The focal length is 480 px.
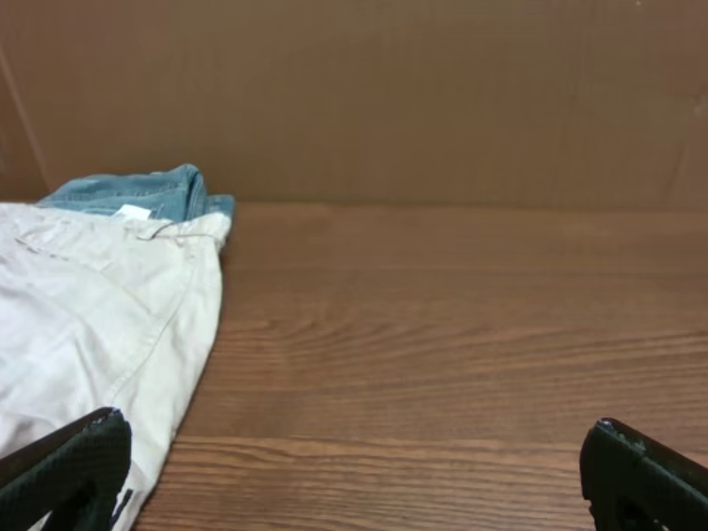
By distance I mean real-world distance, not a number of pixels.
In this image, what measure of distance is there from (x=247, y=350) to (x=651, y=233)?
0.48 metres

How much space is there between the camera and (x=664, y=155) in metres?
0.57

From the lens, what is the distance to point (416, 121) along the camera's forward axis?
0.57 metres

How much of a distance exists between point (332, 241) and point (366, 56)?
8.35 inches

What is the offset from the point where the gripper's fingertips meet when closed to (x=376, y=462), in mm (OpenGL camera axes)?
(13, -86, -195)

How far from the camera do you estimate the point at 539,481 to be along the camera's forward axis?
0.910ft

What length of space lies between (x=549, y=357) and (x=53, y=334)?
367mm

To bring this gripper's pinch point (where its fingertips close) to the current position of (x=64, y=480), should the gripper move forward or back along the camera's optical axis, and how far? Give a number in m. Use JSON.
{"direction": "back", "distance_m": 0.020}

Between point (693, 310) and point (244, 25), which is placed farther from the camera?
point (244, 25)

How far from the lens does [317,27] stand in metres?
0.53

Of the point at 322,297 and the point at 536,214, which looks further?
the point at 536,214

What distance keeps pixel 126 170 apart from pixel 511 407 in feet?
1.84

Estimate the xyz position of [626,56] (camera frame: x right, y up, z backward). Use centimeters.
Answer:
(30.2, 23.1, -52.2)

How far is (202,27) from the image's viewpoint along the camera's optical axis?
21.18 inches

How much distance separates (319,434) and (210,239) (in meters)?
0.23

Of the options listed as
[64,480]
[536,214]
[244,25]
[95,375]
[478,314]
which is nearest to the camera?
[64,480]

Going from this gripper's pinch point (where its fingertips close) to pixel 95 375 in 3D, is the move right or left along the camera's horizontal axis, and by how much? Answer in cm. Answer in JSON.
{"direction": "left", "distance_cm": 17.1}

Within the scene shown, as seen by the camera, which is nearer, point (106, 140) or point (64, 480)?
point (64, 480)

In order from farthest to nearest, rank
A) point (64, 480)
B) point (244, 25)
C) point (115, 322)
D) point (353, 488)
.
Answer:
1. point (244, 25)
2. point (115, 322)
3. point (353, 488)
4. point (64, 480)

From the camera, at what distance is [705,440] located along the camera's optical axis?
0.30 m

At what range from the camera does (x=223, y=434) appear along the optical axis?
30.8 centimetres

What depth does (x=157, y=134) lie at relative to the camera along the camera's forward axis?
1.991 feet

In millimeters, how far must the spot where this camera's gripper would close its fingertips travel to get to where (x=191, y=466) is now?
233

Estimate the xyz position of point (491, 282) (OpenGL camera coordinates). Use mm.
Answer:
(134, -17, -465)

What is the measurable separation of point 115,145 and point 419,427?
0.53 m

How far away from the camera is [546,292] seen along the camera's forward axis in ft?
1.47

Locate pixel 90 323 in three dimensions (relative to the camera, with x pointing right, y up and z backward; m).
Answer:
(-0.192, -0.043, -0.350)
